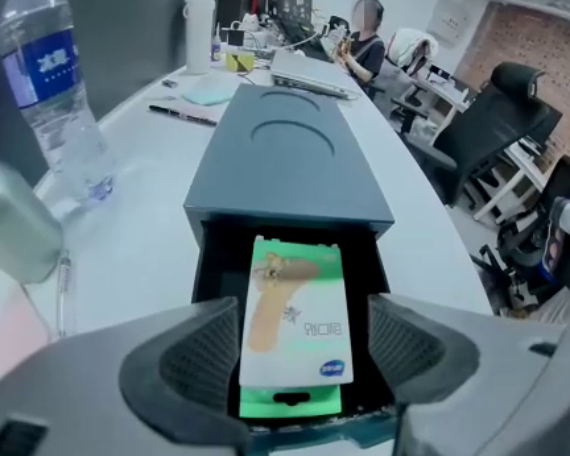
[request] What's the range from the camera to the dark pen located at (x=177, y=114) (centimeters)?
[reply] roughly 28.6 cm
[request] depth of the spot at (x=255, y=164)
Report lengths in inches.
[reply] roughly 5.8 in
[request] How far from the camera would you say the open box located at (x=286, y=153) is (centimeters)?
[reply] roughly 16.2 cm
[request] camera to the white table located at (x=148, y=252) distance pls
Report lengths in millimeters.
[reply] roughly 165 mm
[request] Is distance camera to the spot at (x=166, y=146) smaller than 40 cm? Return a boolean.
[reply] true
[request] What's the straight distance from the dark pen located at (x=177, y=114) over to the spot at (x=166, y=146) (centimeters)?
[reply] roughly 9.3 cm
